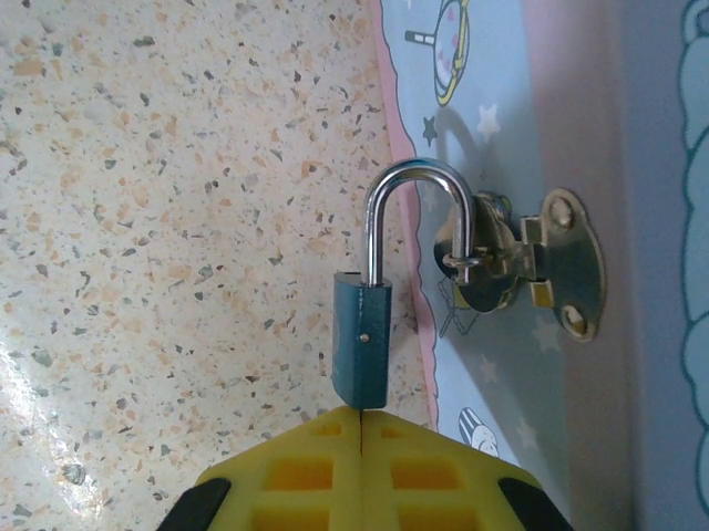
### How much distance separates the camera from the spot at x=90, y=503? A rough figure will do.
107 mm.

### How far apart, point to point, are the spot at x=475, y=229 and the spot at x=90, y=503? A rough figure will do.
113 mm.

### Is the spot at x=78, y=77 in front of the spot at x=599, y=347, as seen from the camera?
No.

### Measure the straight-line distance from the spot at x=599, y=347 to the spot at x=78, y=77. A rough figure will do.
115 mm.

